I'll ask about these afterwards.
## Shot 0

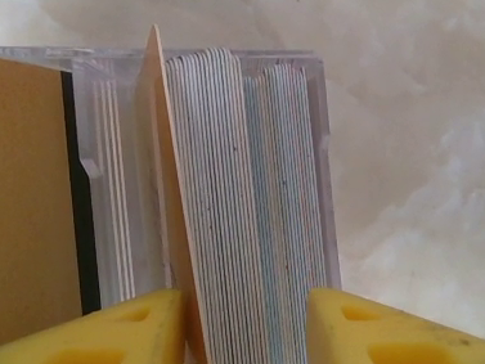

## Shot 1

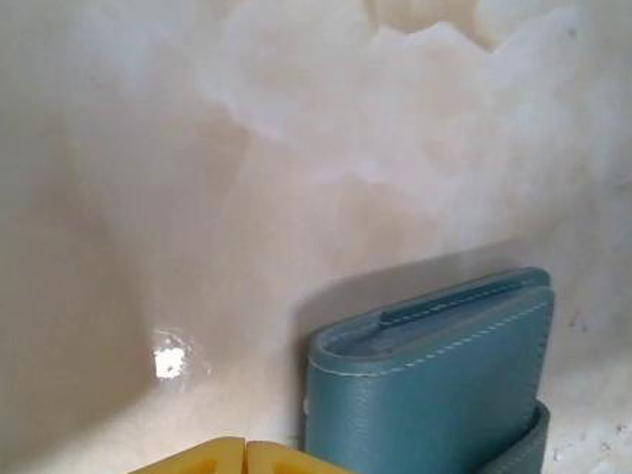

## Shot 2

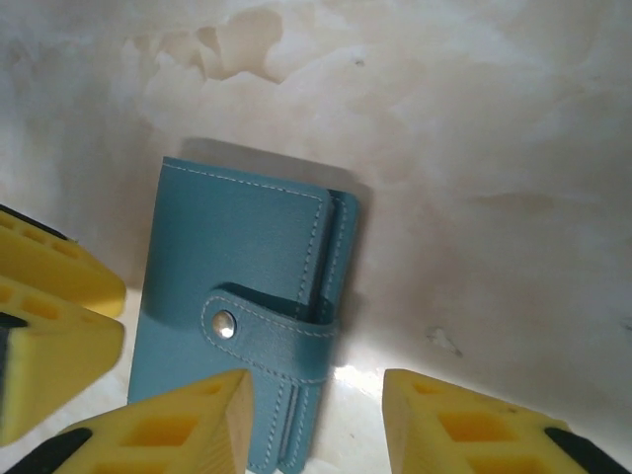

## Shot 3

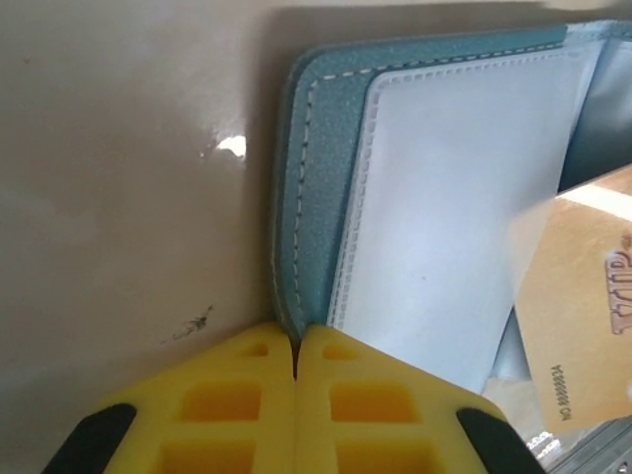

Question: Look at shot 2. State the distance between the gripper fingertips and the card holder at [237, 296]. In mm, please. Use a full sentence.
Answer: From the end effector fingertips to the card holder at [237, 296] it is 50 millimetres.

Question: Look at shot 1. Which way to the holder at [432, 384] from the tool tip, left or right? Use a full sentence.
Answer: To bring the tool in line with the holder at [432, 384], nudge it right.

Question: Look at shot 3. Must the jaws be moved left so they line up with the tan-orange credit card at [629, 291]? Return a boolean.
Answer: False

